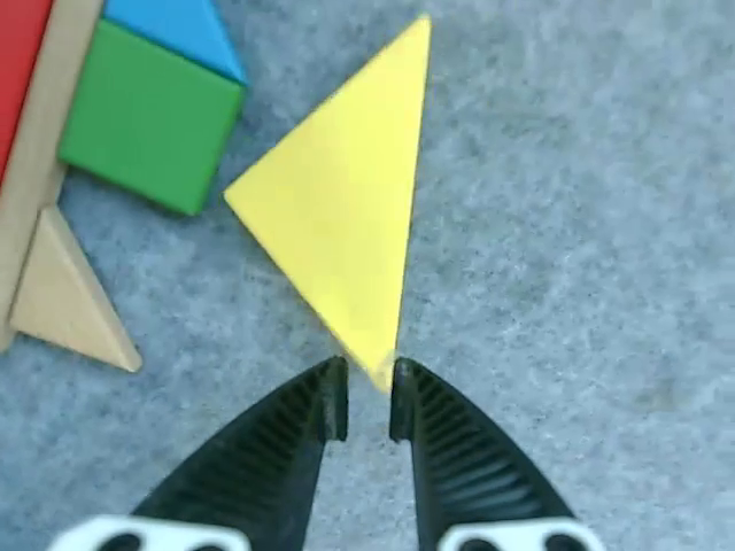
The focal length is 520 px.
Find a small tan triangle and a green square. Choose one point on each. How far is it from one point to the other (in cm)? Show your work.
Small tan triangle: pixel (63, 299), depth ≈ 13.7 cm
Green square: pixel (151, 114), depth ≈ 12.7 cm
Difference across the image ≈ 5.3 cm
Depth difference = 13.7 − 12.7 = 1.0 cm
Total distance = √(difference across the image² + depth difference²) = √(5.3² + 1.0²) = 5.4 cm
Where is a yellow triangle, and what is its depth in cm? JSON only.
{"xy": [338, 201], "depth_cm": 13.4}
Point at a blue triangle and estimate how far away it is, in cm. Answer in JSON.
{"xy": [172, 30], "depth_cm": 12.2}
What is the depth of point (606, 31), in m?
0.14
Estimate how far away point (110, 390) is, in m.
0.15
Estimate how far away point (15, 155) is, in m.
0.13
